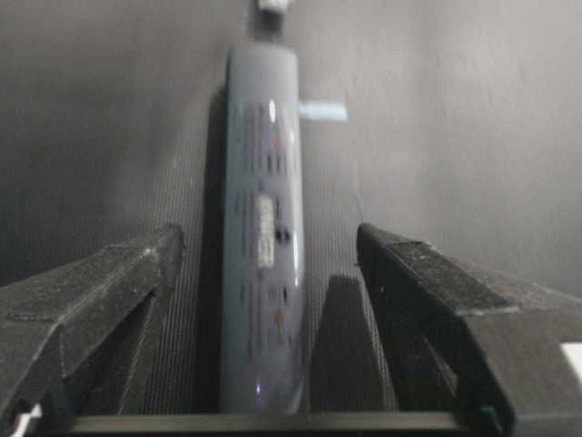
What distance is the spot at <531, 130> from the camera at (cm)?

Approx. 17.8 centimeters

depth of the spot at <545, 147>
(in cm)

Approx. 17.6 centimeters

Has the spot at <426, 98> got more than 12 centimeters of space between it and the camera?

Yes

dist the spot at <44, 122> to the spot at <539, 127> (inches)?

Approx. 5.7 inches

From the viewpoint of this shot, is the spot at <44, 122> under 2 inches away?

No

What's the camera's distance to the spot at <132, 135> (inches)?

Approx. 6.1 inches

